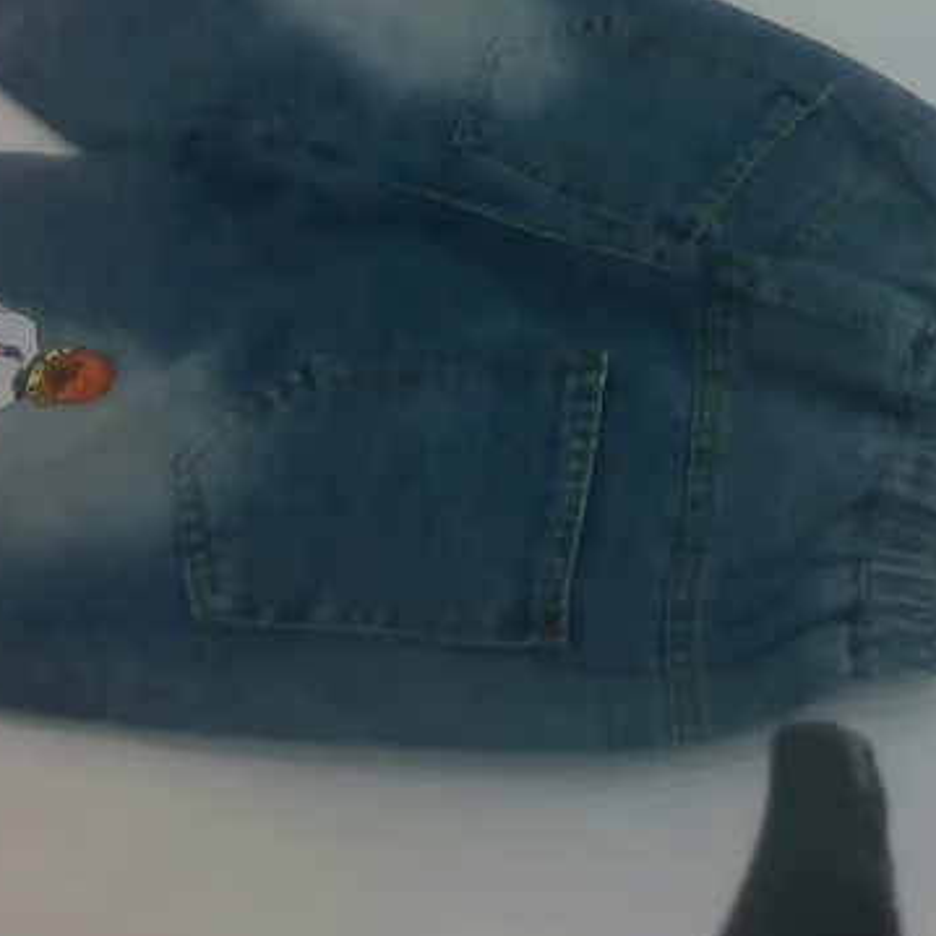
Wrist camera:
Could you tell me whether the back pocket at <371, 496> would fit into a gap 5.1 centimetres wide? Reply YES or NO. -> NO
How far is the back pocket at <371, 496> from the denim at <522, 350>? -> approx. 7.2 centimetres
